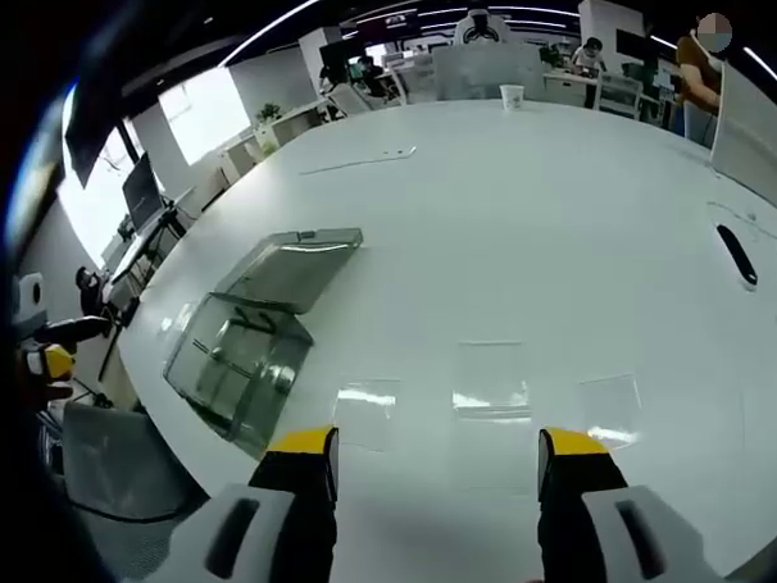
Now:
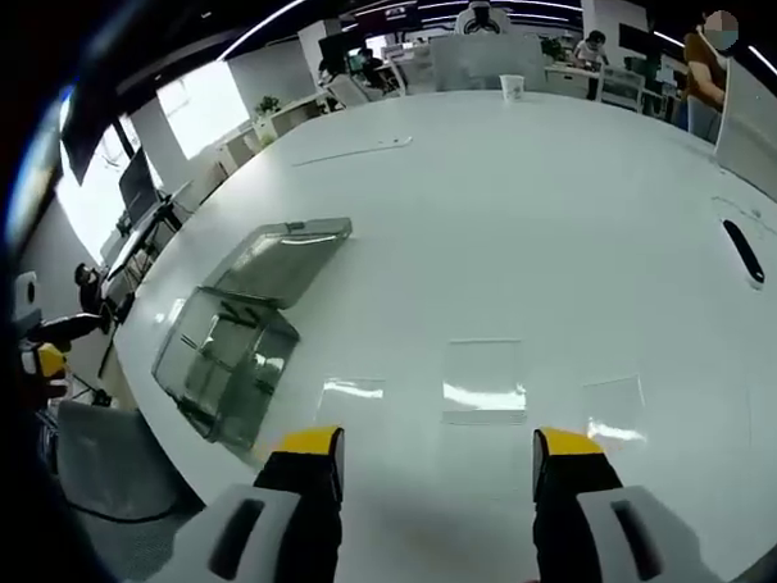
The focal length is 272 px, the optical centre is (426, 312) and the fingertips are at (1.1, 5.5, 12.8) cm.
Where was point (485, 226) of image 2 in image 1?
[488, 235]
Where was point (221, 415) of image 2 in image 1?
[237, 418]
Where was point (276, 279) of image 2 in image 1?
[288, 285]
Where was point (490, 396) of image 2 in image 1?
[494, 395]
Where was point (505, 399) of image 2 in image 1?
[509, 397]
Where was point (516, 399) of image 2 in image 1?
[518, 397]
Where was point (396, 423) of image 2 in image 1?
[409, 423]
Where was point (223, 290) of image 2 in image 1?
[237, 296]
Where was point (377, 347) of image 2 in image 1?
[389, 351]
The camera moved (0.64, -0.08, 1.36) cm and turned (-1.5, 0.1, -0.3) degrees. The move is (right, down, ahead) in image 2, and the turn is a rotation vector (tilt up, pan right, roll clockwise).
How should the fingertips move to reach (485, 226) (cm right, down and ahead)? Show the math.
Same point in image 1: (488, 235)
Lens distortion: small
Without the rotation = (488, 235) rotated by (1.5, -0.1, 0.3) degrees = (488, 228)
Shift in x = 488 - 485 = 3 px, too small to triangulate
Depth by eye ≈ 25.1 cm
Right of the camera ≈ 5.7 cm
Down from the camera ≈ -8.4 cm
Offset = (right, down, depth) - fingertips = (5.7, -8.4, 25.1) - (1.1, 5.5, 12.8) = (4.6, -13.9, 12.3) cm
Would the fingertips close on that exact spot? no
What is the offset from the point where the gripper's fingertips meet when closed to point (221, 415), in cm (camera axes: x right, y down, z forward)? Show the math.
Same point in image 1: (237, 418)
Lens distortion: too large to triangulate
Depth by eye ≈ 13.4 cm
Right of the camera ≈ -13.9 cm
Down from the camera ≈ 7.0 cm
Offset = (right, down, depth) - fingertips = (-13.9, 7.0, 13.4) - (1.1, 5.5, 12.8) = (-15.0, 1.5, 0.6) cm
Would the fingertips close on that exact spot? no
